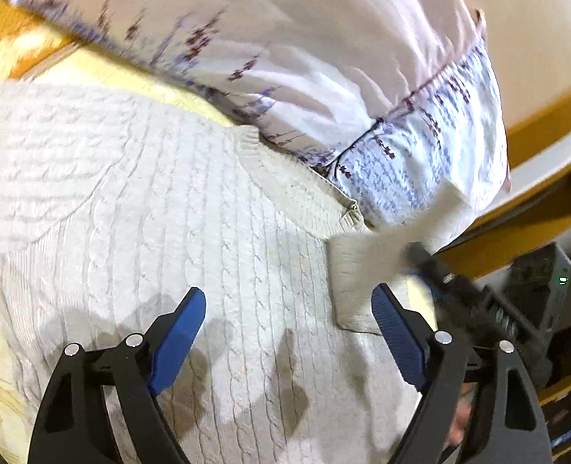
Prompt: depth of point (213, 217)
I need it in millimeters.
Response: 172

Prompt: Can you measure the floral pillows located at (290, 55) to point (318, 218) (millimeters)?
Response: 181

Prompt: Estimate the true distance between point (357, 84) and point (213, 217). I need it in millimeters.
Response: 209

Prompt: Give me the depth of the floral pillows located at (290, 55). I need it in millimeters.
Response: 186

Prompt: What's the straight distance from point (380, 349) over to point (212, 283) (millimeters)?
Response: 239

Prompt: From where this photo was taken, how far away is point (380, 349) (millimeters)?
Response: 274

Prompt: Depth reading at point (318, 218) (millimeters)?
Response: 285

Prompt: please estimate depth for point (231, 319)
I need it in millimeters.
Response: 151

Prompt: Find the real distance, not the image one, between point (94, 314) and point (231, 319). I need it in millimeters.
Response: 88

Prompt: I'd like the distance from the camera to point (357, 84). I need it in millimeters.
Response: 227

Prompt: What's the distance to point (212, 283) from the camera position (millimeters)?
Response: 152

